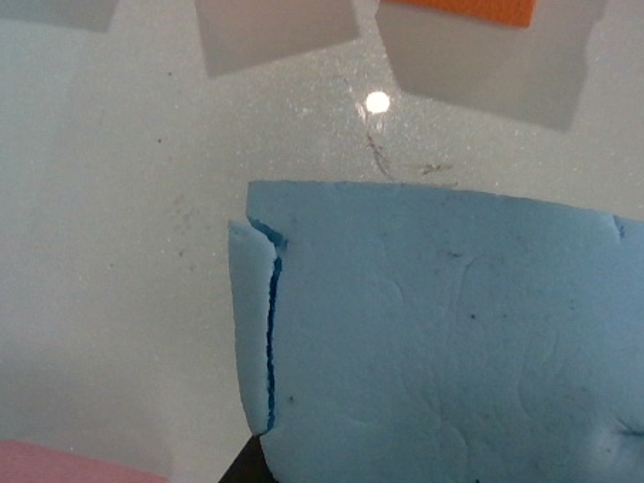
1. Which would the camera see as farther away: pixel (x=294, y=114) or pixel (x=518, y=374)? Tell me briefly.
It's pixel (x=294, y=114).
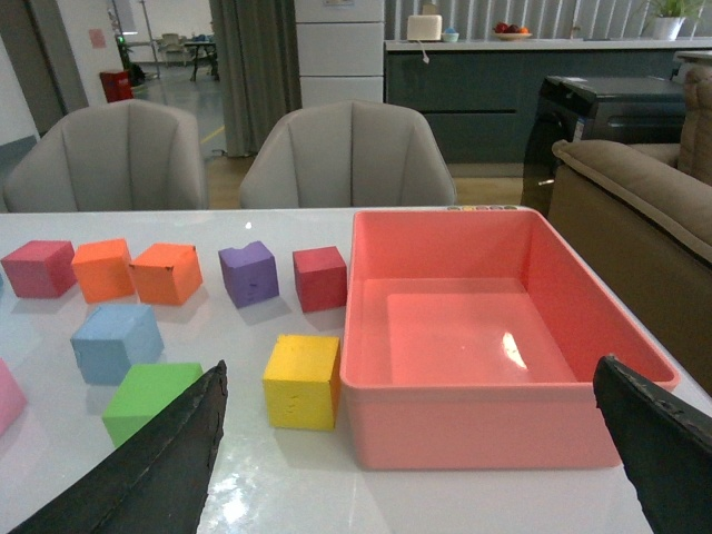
2. Which would the camera see as farther away: pixel (x=366, y=124) or pixel (x=168, y=307)? Tell me briefly.
It's pixel (x=366, y=124).
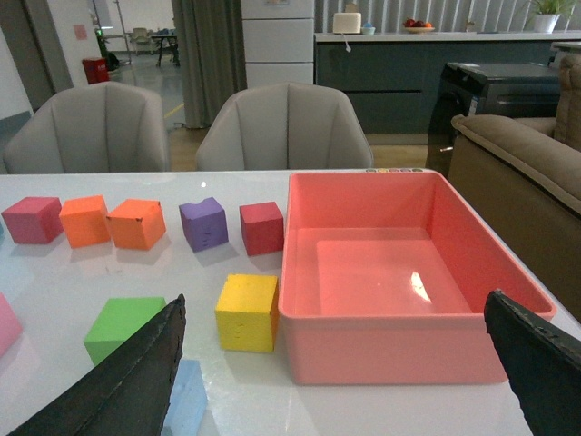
3. Which would the camera see as farther away: pixel (x=513, y=156) or pixel (x=191, y=420)? Tell me briefly.
It's pixel (x=513, y=156).
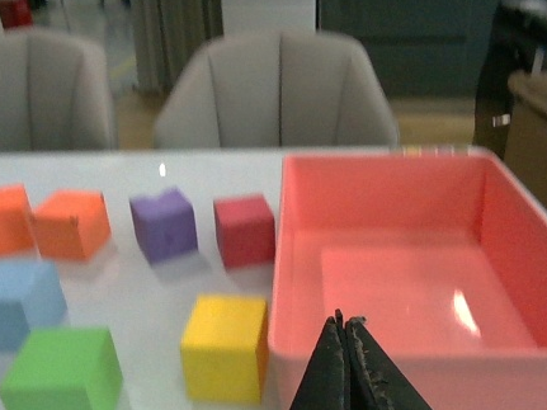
4. Which would the camera see as farther away: pixel (x=140, y=373) or pixel (x=27, y=213)? Tell me briefly.
It's pixel (x=27, y=213).
